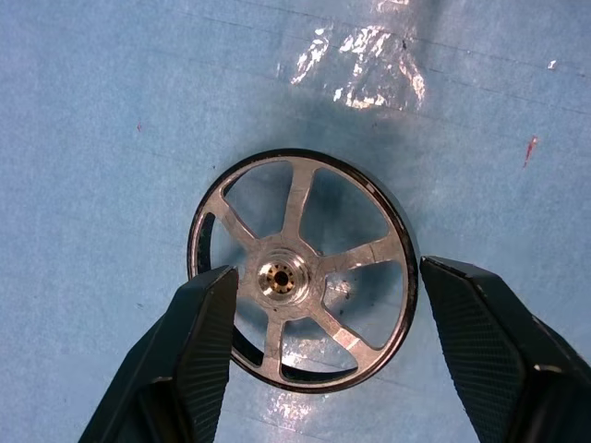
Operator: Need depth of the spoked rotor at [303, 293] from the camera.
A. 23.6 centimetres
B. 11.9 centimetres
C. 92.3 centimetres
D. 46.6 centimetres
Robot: B
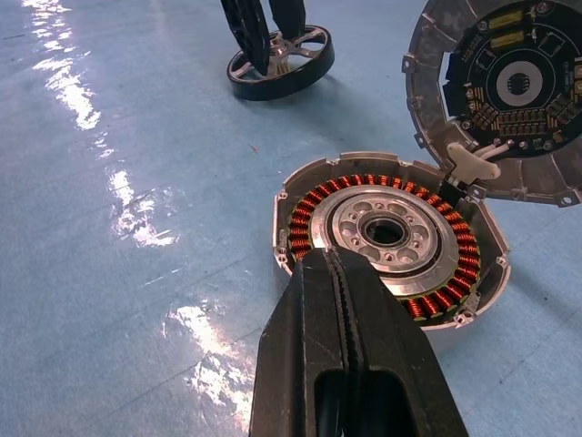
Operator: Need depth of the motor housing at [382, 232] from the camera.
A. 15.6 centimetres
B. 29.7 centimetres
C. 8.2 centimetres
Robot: A
